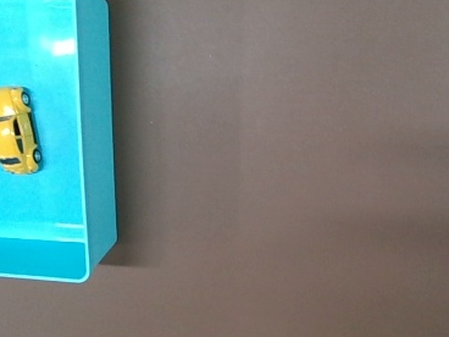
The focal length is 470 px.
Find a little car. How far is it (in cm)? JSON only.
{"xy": [12, 137], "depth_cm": 55.2}
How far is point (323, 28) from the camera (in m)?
0.536
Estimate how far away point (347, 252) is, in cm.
59.7
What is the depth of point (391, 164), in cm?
56.7
